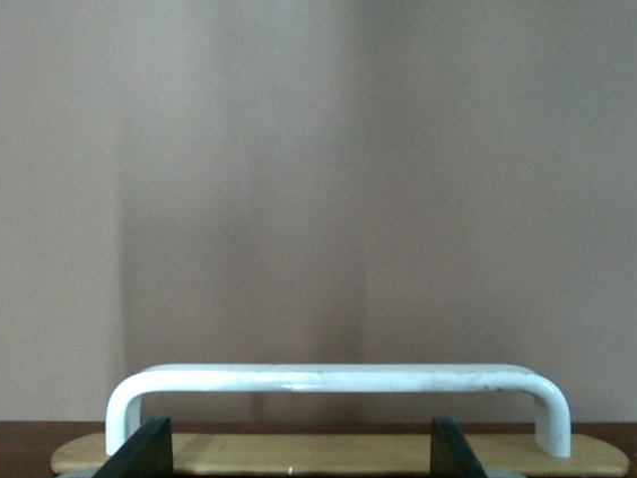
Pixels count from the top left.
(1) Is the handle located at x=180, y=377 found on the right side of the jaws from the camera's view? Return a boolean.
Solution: False
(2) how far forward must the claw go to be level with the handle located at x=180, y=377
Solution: 1.8 cm
